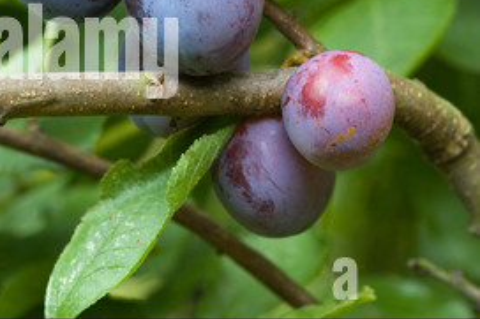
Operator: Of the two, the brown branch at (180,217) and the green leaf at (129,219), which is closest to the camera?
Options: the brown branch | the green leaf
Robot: the green leaf
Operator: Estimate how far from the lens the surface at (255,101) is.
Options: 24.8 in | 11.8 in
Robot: 11.8 in
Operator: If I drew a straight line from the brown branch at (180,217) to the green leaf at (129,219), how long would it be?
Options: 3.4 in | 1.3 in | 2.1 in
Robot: 2.1 in
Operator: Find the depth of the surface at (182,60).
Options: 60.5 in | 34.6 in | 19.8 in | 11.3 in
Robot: 11.3 in
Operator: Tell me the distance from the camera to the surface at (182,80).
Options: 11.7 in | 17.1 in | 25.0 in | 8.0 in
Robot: 11.7 in
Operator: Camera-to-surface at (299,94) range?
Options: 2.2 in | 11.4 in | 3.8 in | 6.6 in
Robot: 11.4 in
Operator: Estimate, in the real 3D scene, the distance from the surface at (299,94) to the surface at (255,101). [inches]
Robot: 0.5 in
